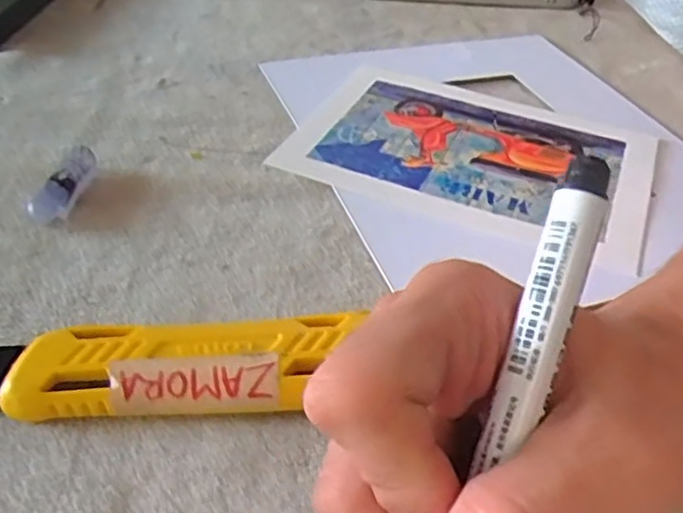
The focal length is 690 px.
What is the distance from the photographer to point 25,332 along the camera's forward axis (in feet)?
0.762

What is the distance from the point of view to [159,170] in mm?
310

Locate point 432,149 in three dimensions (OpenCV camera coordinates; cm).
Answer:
(4.4, -5.2, 33.1)

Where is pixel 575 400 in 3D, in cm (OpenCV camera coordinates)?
(4.8, 2.9, 14.0)

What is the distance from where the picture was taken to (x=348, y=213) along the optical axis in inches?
11.55

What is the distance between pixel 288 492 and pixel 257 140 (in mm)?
189

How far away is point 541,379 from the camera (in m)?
0.138

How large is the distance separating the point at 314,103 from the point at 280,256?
12.0cm

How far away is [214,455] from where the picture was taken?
0.201m

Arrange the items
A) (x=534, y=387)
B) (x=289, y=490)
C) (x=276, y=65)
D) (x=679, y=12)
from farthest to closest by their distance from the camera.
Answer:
(x=679, y=12) > (x=276, y=65) > (x=289, y=490) > (x=534, y=387)

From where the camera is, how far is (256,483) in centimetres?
19.6

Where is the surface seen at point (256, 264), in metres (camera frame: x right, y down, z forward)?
(-0.033, 0.003, 0.266)

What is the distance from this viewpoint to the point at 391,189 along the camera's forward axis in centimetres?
30.4

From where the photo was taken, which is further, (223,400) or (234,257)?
(234,257)

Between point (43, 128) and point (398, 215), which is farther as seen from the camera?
point (43, 128)

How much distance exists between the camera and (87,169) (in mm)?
295

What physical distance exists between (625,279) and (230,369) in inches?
6.20

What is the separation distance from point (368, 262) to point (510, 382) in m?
0.135

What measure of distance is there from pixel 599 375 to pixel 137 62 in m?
0.329

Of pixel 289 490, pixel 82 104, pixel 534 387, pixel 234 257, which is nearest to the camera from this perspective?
pixel 534 387

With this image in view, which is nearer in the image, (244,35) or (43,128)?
(43,128)

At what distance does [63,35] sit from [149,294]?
23.7 centimetres

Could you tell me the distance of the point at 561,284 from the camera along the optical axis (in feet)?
0.460
